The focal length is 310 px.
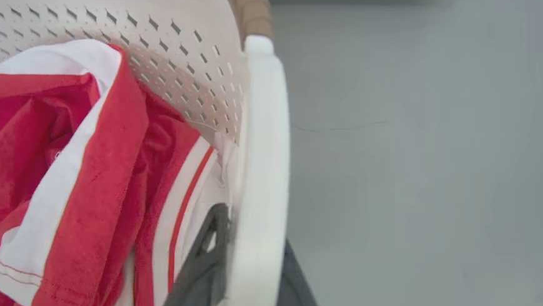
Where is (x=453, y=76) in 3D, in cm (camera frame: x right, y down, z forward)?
(12.8, -5.4, 23.3)

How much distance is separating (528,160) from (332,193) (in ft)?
0.422

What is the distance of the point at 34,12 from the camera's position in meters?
0.145

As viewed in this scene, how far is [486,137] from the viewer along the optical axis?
22.1 cm

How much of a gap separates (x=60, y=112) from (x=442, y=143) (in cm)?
24.6

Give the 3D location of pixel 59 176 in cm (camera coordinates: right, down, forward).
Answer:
(-9.9, 1.1, 13.3)

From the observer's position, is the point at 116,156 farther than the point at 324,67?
No

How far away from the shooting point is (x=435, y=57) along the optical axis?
236mm

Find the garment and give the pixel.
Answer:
[41, 183]

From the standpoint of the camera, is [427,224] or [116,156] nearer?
[116,156]

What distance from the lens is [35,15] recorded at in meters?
0.147

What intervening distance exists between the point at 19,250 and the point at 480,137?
27.9cm

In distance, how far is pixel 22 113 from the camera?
0.152m

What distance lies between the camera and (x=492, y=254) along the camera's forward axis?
0.669 feet

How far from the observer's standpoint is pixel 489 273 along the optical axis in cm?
20.1

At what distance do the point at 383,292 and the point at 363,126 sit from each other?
11.0 centimetres

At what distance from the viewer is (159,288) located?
15.4 cm

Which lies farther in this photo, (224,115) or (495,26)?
(495,26)
